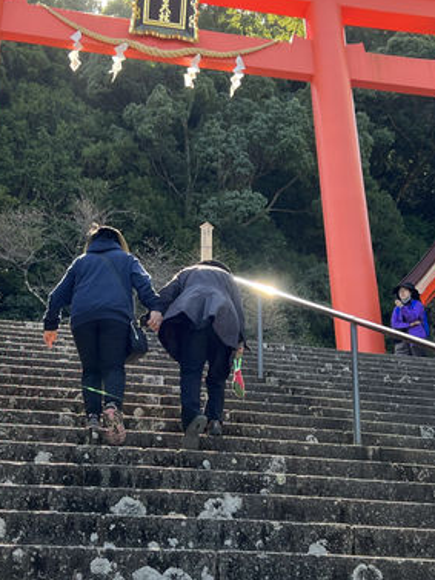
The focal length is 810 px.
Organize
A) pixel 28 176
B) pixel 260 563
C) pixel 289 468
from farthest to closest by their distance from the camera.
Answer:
pixel 28 176 > pixel 289 468 > pixel 260 563

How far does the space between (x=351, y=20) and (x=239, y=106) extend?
7.44 meters

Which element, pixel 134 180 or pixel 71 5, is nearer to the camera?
pixel 134 180

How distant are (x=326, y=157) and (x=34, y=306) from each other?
23.7 ft

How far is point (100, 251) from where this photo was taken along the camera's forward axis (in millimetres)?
4363

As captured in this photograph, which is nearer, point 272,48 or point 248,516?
point 248,516

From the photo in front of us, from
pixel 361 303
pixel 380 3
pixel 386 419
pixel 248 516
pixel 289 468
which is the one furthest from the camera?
pixel 380 3

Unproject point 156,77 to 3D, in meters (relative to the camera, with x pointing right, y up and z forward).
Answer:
(-1.54, 5.21, 20.52)

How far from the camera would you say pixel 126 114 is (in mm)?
19237

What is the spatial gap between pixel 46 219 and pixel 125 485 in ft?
45.3

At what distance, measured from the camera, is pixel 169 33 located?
1147cm

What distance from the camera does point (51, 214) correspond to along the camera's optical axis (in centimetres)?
1686

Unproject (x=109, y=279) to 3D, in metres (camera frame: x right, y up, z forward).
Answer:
(-0.56, 0.05, 4.21)

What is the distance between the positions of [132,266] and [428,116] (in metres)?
19.6

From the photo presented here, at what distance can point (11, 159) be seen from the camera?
1739 centimetres

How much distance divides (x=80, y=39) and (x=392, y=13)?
15.1ft

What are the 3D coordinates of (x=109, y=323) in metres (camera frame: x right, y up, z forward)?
(-0.55, -0.17, 4.12)

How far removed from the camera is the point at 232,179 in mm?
19230

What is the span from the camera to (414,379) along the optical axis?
723 cm

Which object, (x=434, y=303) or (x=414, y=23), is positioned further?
(x=434, y=303)

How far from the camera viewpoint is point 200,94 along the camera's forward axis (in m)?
19.6

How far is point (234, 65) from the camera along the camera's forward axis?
11815 mm

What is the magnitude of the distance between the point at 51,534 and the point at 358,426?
2284mm
